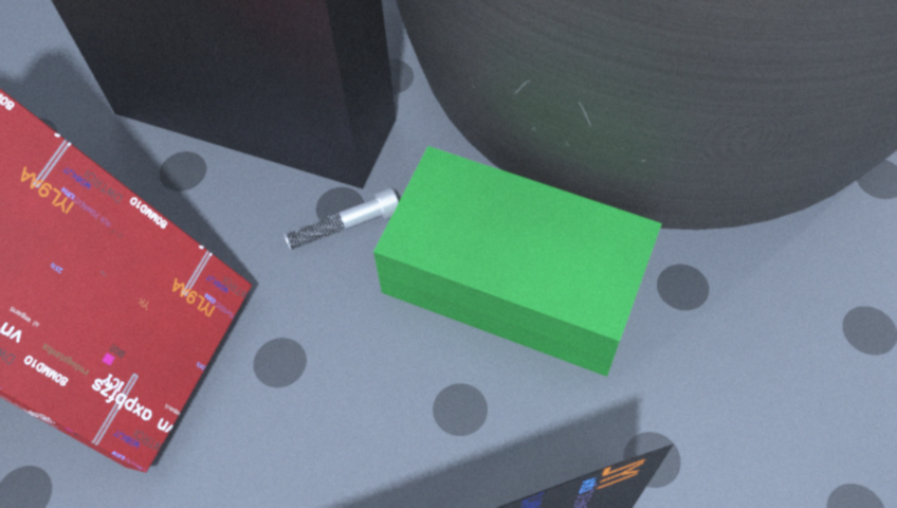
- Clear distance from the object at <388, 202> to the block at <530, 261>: 0.5 cm
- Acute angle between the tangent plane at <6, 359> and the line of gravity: 38°
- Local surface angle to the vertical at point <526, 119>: 6°
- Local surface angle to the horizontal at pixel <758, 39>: 89°
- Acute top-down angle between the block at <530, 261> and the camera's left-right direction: 23°
